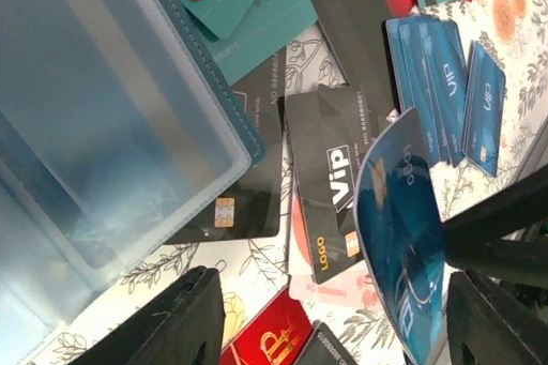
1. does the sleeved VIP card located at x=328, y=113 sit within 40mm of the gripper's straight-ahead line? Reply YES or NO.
YES
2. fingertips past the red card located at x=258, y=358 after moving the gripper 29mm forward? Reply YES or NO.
NO
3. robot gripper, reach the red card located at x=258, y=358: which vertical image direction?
down
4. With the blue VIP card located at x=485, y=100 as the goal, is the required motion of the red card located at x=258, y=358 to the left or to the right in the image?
right
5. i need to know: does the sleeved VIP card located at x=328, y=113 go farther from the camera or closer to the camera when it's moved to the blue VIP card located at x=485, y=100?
farther
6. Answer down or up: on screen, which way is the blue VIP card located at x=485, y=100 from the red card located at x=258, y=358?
up
